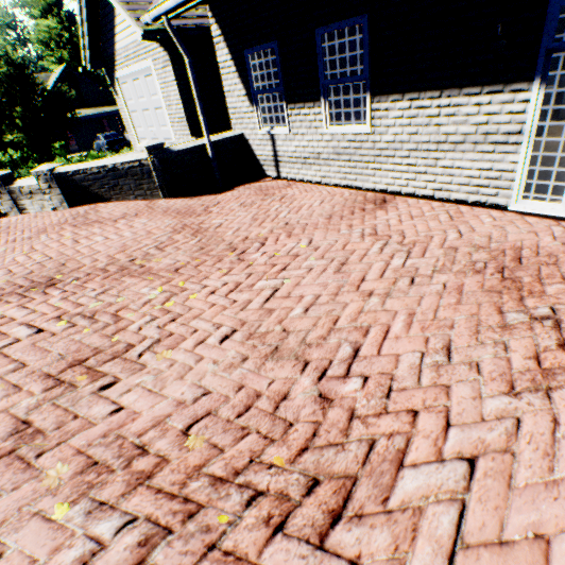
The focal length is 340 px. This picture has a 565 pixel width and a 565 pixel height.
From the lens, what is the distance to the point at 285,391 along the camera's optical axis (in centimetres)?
250

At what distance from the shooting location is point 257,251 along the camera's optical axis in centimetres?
465

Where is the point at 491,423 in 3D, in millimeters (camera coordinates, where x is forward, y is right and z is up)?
(2074, 1283, -864)

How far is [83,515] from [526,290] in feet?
12.5

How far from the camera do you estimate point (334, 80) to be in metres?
5.70

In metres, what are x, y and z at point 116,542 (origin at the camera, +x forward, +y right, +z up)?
(1.77, -0.86, -1.34)

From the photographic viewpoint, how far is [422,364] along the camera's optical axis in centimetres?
255

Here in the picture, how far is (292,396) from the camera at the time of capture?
8.05ft

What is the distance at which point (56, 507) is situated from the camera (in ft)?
6.39

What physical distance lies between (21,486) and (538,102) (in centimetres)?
596

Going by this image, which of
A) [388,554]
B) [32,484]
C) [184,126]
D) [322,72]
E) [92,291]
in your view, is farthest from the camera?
[184,126]

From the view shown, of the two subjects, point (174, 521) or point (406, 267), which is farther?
point (406, 267)

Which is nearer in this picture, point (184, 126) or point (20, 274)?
point (20, 274)

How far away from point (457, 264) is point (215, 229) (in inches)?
142

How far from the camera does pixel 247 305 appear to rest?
11.6 ft

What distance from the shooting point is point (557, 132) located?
7.61 meters

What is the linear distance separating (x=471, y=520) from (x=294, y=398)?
1.19m

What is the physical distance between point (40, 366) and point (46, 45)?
80629 millimetres

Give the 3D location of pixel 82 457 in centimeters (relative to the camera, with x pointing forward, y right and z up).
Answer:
(221, -129, -113)

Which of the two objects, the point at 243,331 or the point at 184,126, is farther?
the point at 184,126

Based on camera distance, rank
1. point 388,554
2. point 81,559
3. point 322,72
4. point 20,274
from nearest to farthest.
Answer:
point 388,554, point 81,559, point 20,274, point 322,72

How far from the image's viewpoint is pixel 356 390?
2.43 m

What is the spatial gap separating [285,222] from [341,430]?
3.83m
